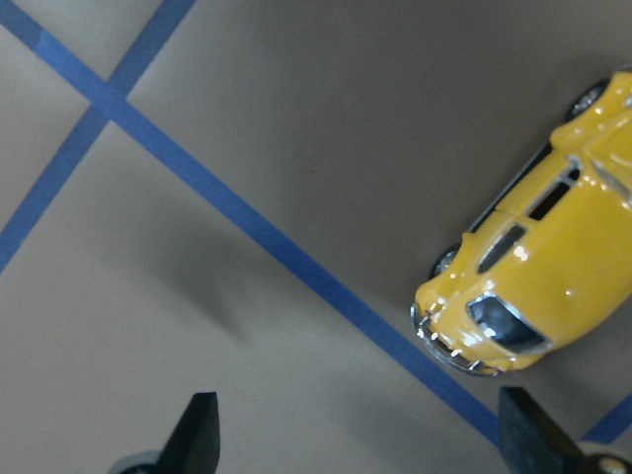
**Question:** How far apart are the spot at pixel x=587, y=367 and the spot at pixel x=353, y=364 in real space, point to point (cm)? Tell me briefly.
**Answer:** ~9 centimeters

**Question:** How much is the distance from the spot at pixel x=205, y=424 to the spot at pixel x=468, y=447 (cm)? Tell me briefly.
**Answer:** About 12 centimeters apart.

**Question:** Which one is more in the foreground, the spot at pixel x=205, y=424 or the spot at pixel x=357, y=176? Tell me briefly.
**Answer:** The closer one is the spot at pixel x=205, y=424.

